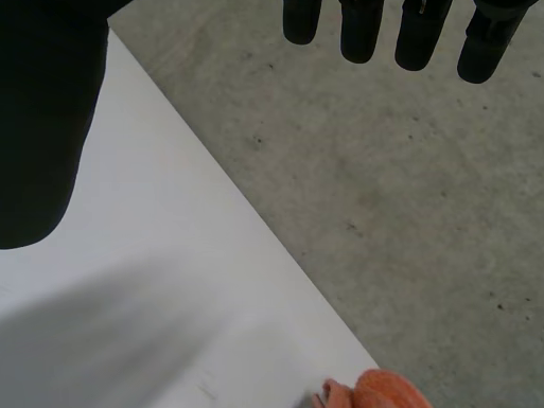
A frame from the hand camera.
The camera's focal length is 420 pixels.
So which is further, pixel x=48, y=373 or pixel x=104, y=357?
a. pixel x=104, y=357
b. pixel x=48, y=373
a.
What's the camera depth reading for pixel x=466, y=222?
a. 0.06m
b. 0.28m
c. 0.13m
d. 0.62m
d.
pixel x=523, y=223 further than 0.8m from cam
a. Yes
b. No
b.
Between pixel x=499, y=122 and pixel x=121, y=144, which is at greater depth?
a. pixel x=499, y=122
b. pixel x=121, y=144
a.
